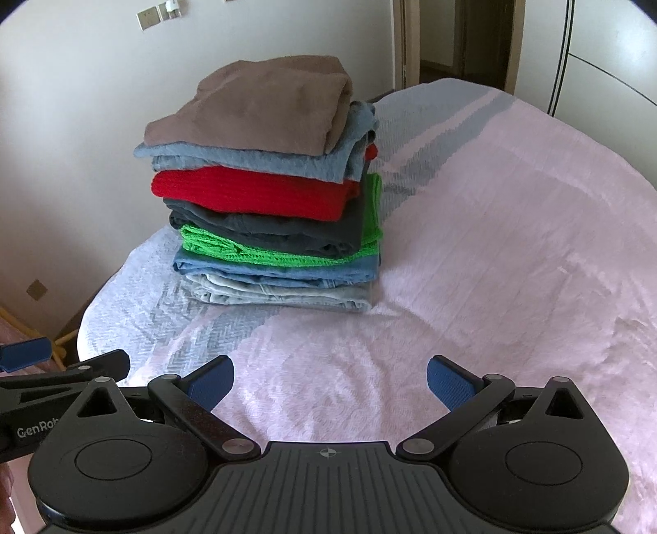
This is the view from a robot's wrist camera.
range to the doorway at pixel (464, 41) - 77.8 inches
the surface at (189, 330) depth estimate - 16.6 inches
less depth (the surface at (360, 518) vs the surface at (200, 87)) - the surface at (360, 518)
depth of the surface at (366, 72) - 63.8 inches
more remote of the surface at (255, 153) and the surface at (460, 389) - the surface at (255, 153)
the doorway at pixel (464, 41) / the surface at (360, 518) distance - 131.7 inches
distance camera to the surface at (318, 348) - 15.7 inches
